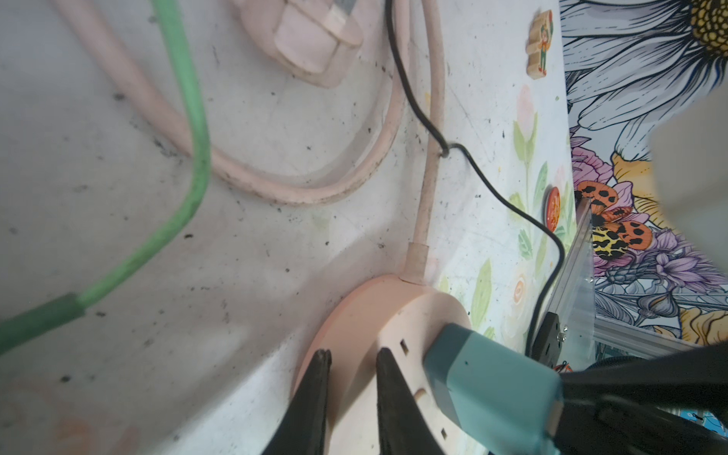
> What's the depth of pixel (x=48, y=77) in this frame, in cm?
5.7 cm
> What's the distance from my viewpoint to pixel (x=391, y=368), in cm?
8.5 cm
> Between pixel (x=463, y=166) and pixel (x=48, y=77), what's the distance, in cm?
18.8 cm
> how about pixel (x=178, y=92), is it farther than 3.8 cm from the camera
yes
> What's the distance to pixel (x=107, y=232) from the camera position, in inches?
2.6 in
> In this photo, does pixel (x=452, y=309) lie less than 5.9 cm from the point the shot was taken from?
no
